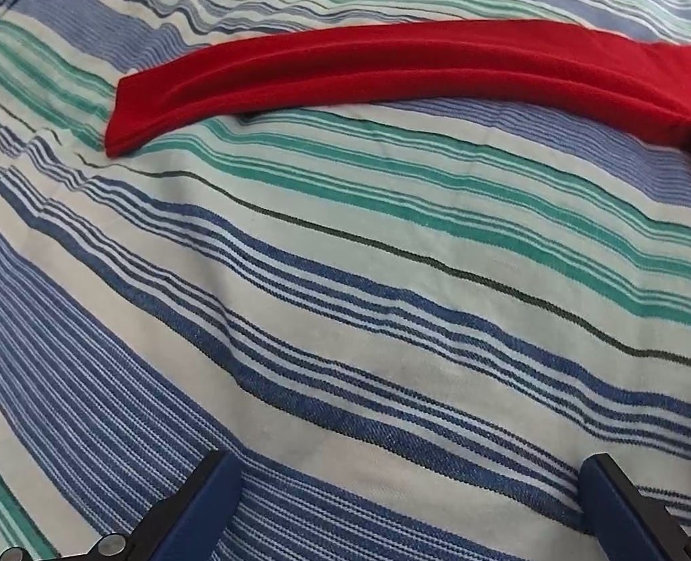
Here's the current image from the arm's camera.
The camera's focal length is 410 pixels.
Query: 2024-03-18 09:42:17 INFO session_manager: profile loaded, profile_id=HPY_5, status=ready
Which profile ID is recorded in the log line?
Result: The profile ID is HPY_5.
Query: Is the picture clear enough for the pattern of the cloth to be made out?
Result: Yes, the picture is adequately lit and the pattern is clearly visible.
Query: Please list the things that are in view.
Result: A striped cloth, a long piece of red fabric and two gripper fingers are in view.
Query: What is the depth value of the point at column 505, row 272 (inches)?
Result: ~5.7 in
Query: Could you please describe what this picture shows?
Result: The picture shows a long piece of red fabric lying on a rumpled cloth with blue, green and white stripes, with the two fingers of a gripper visible at the bottom edge.
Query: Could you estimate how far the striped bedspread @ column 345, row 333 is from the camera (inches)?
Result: ~5.5 in
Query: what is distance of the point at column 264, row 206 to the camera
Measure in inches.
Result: ~7.1 in
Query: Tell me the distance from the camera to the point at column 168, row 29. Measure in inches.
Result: ~11.9 in
